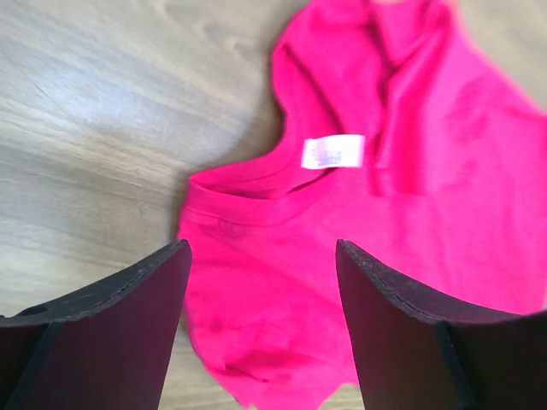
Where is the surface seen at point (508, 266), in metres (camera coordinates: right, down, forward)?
(0.316, 0.076, 0.449)

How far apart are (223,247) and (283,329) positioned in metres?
0.098

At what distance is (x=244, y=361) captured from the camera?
0.278 m

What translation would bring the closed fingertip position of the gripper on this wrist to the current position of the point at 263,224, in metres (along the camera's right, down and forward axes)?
(-0.004, -0.005, 0.114)

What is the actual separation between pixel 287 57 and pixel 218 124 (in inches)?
2.93

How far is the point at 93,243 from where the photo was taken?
21.8cm

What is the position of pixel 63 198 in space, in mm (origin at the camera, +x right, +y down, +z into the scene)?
(-132, -7, 205)

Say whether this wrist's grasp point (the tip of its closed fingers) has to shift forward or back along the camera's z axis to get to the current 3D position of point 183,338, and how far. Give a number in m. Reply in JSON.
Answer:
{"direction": "back", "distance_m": 0.048}

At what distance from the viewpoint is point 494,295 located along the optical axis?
0.445m

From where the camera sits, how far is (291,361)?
0.294 meters

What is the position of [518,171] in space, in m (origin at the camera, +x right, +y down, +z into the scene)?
(0.310, -0.050, 0.424)

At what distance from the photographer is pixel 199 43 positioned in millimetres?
225

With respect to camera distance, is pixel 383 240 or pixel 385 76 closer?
pixel 385 76

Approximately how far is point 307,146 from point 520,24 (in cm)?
31.6

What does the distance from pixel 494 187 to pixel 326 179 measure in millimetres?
255

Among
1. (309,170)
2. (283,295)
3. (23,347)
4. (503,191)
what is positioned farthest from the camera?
(503,191)

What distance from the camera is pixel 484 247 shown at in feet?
1.366

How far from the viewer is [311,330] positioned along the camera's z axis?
0.307m

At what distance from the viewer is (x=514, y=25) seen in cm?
37.0

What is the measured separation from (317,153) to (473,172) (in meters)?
0.229

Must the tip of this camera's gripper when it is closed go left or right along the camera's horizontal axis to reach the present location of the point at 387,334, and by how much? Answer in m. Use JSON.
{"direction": "right", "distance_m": 0.023}

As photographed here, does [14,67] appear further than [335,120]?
No

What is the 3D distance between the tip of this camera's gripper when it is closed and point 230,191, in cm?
10.7

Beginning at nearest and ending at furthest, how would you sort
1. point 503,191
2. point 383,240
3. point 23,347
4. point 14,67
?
point 23,347 < point 14,67 < point 383,240 < point 503,191

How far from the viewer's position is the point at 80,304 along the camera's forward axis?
7.7 centimetres

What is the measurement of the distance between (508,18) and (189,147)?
37.8 centimetres
